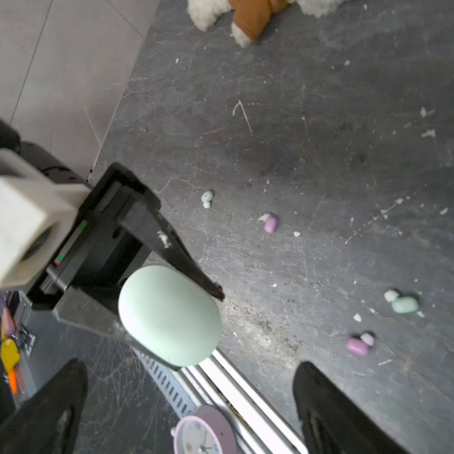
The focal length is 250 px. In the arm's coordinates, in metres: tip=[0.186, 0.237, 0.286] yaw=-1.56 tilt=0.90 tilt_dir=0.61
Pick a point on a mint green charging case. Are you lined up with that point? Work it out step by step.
Mint green charging case: pixel (170, 314)
Spot straight below the gripper: (317, 316)
Offset right in the image ≈ -0.030 m
Offset up in the image ≈ 0.016 m
Image right, in the arm's axes = (cos(yaw), sin(yaw)) = (cos(-1.56), sin(-1.56)) = (0.011, -1.000)
Image up, in the arm's axes = (-sin(yaw), cos(yaw)) = (1.000, 0.011)
Move = offset right * image right + offset up * image up = -0.030 * (0.011, -1.000) + 0.016 * (1.000, 0.011) = (0.016, 0.030) m
New position = tip + move = (0.186, 0.237) + (0.016, 0.030) = (0.202, 0.267) m
Distance to move = sqrt(0.016^2 + 0.030^2) = 0.034 m
Lined up (within 0.02 m)? 0.034 >= 0.02, so no
